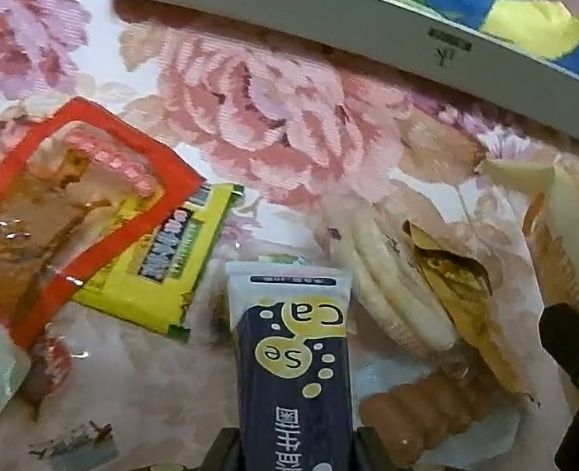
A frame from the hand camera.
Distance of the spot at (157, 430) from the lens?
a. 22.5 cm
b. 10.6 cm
a
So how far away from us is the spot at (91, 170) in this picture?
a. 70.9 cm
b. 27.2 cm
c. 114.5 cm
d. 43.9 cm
b
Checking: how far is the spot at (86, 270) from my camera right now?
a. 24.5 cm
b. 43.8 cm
a
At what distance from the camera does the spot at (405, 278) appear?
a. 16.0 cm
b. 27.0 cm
b
